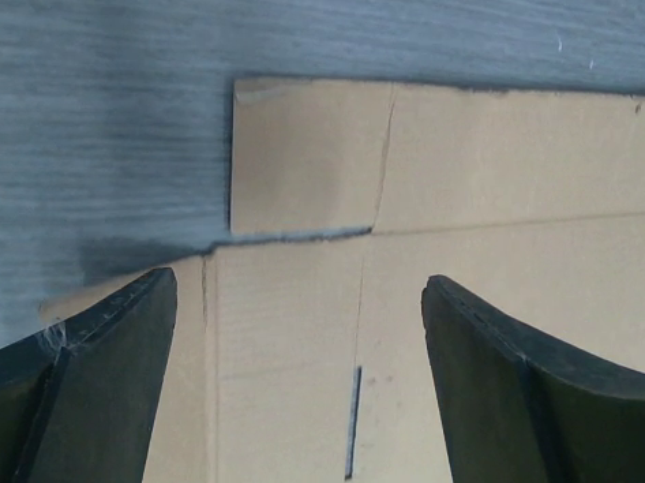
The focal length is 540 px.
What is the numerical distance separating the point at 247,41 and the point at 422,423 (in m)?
0.191

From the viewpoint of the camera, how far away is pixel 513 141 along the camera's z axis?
0.230 m

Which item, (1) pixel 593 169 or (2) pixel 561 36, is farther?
(1) pixel 593 169

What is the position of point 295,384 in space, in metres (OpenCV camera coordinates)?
(-0.012, 0.059, 0.224)

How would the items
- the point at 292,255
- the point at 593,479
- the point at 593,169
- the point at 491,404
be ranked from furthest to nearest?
1. the point at 593,169
2. the point at 292,255
3. the point at 491,404
4. the point at 593,479

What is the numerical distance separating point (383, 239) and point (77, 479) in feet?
0.500

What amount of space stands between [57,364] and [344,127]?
5.46 inches

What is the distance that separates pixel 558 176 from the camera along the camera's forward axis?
24.7 centimetres

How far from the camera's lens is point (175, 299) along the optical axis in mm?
153

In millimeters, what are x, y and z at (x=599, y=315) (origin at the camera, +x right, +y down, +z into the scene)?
(147, 39, 290)

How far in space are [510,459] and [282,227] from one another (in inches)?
4.94

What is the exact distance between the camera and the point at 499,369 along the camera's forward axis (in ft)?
0.306

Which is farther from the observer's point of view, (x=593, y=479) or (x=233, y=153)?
(x=233, y=153)

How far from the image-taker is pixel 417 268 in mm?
231

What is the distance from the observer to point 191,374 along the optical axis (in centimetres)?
20.3

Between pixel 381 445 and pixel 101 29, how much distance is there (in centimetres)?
21.0

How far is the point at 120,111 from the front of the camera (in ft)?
0.538

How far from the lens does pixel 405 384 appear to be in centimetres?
24.9

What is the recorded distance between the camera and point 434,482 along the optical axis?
278mm

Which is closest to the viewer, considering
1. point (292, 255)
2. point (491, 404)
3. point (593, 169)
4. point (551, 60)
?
point (491, 404)

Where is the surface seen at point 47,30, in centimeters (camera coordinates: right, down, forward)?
(-8.1, -6.2, 14.9)

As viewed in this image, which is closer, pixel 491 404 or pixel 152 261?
pixel 491 404

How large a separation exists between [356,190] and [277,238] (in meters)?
0.036
